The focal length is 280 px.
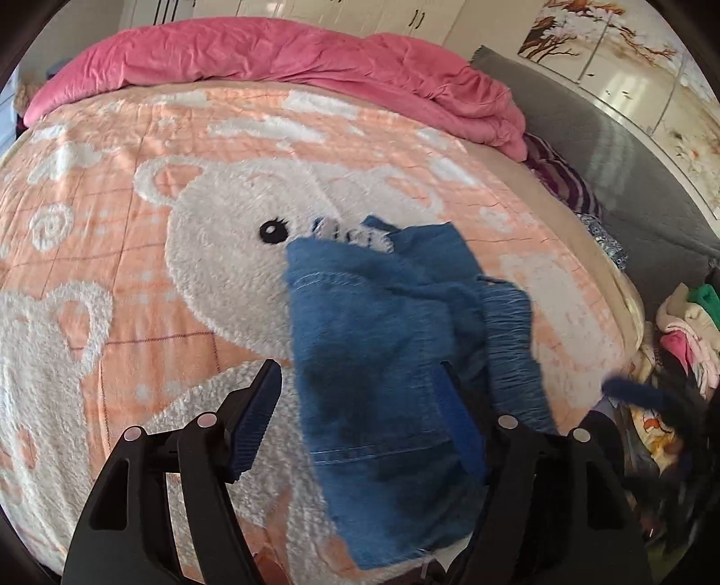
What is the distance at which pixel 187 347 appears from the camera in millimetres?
135

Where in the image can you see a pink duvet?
[279, 54]

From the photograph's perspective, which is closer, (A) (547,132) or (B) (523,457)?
(B) (523,457)

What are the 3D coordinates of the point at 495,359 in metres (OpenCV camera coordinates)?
(0.079, 0.036, 0.141)

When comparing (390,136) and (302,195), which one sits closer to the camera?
(302,195)

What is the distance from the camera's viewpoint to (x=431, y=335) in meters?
0.139

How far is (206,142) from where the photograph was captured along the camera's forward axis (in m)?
0.269

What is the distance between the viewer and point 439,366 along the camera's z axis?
10.9cm

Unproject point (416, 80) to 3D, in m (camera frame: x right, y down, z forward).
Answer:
(0.180, -0.664, 0.640)

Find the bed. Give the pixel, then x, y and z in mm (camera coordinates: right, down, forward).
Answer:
(135, 252), at (-166, -33, 156)

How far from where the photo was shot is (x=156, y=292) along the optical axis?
146 millimetres

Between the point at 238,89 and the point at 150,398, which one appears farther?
the point at 238,89

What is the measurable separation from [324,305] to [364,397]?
0.165ft

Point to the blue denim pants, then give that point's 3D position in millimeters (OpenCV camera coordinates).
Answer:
(383, 342), at (13, 23, 135)

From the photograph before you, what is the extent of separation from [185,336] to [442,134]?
0.704 metres

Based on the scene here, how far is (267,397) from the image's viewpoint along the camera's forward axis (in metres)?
0.096

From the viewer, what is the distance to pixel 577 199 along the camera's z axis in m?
0.851

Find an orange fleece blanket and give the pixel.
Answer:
[113, 135]

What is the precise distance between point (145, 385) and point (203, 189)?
0.609ft

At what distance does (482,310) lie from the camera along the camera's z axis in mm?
157

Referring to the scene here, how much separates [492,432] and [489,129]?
105.9 cm
